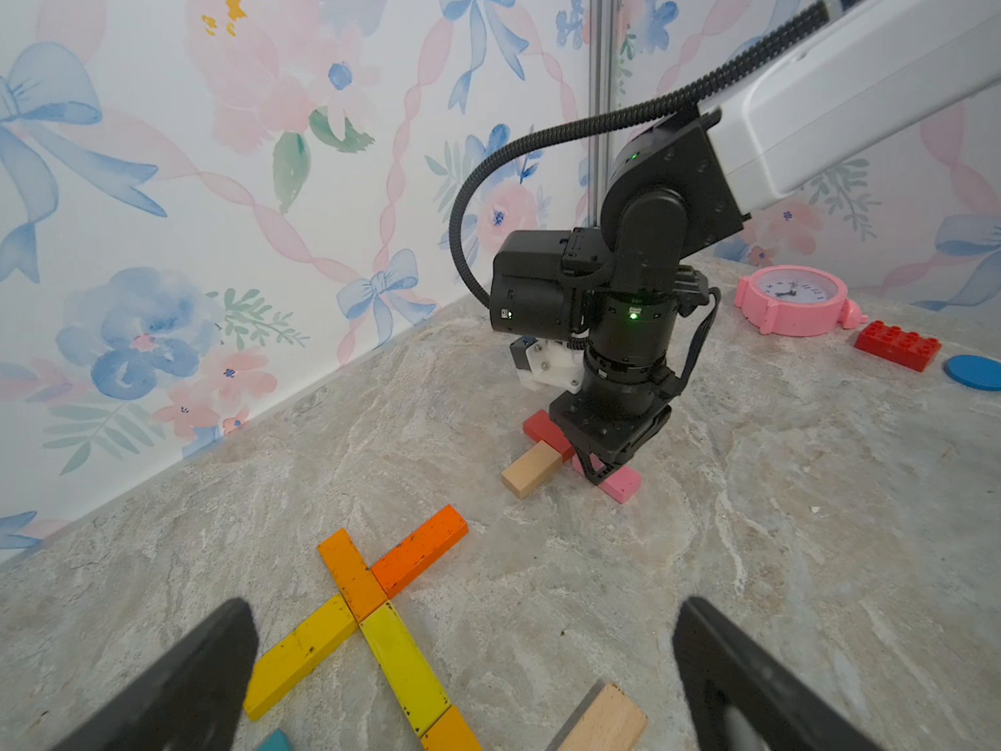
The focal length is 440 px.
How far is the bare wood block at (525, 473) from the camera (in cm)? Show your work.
Real span ≈ 6.2 cm
Edges: (509, 489), (553, 448)
Span in the image = √((553 − 509)² + (489 − 448)²) = 60 px
Depth = focal length × real span ÷ span in the image = 440 × 6.2 ÷ 60 = 45.5 cm
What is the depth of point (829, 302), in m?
0.53
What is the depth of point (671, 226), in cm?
23.5
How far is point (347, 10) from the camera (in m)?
0.52
